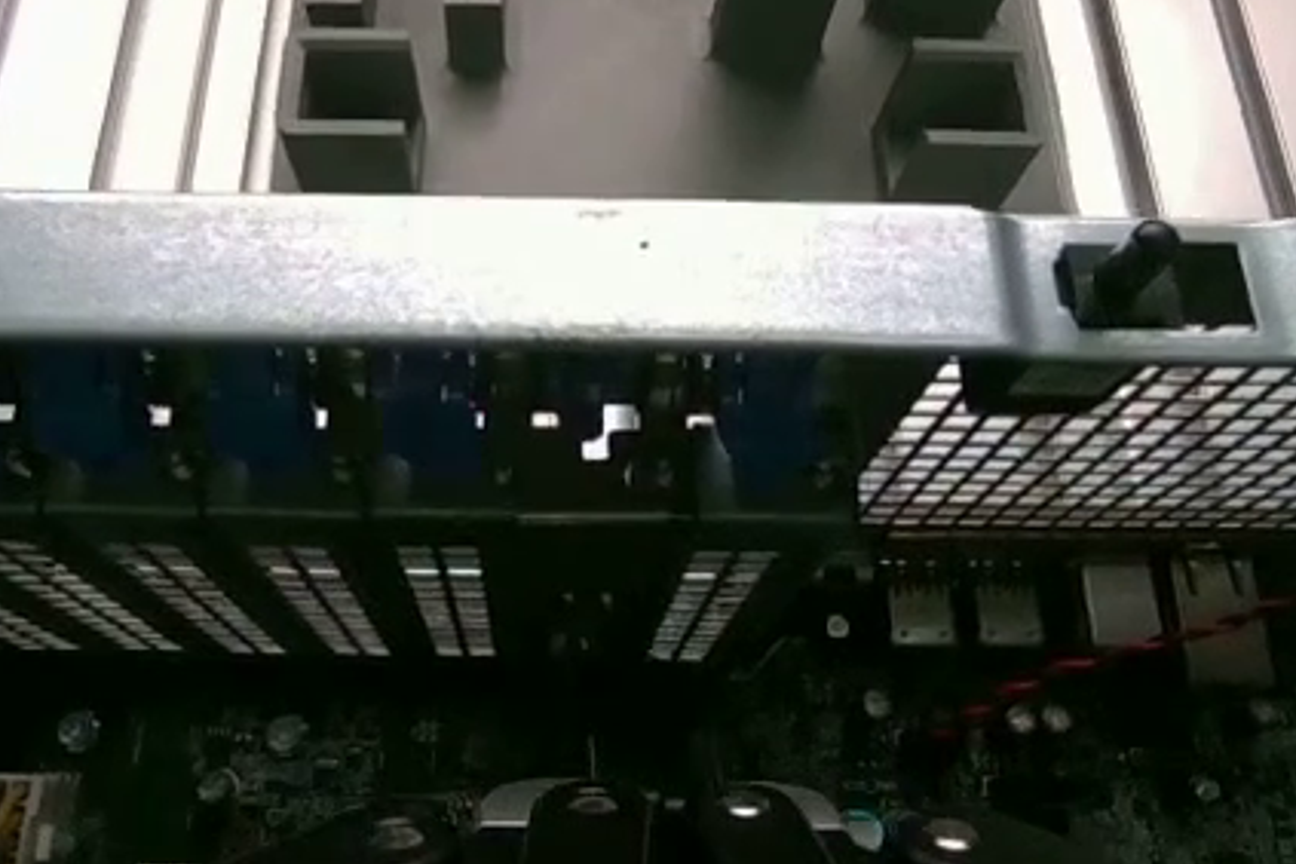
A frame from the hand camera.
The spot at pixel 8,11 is 0.0 in above the tabletop.
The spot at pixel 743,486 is 4.9 in above the tabletop.
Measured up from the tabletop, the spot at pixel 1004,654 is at 1.0 in.
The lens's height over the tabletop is 10.6 in.
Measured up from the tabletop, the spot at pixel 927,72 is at 1.4 in.
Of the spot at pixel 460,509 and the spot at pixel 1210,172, the spot at pixel 1210,172 is lower.
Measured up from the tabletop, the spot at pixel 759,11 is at 0.9 in.
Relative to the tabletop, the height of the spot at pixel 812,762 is 0.7 in.
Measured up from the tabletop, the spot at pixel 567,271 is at 6.5 in.
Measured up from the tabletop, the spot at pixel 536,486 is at 4.9 in.
